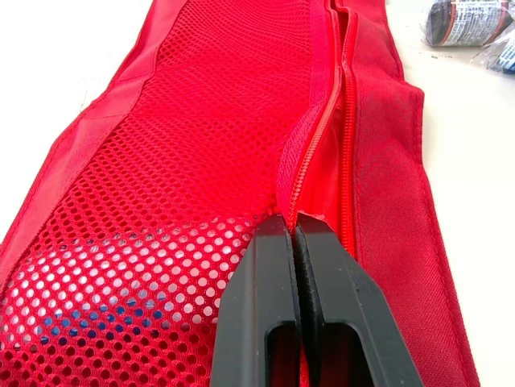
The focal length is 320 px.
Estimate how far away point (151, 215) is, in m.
0.115
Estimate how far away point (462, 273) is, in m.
0.125
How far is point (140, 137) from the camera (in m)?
0.142
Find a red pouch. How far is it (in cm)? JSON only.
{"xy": [202, 145], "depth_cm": 13.4}
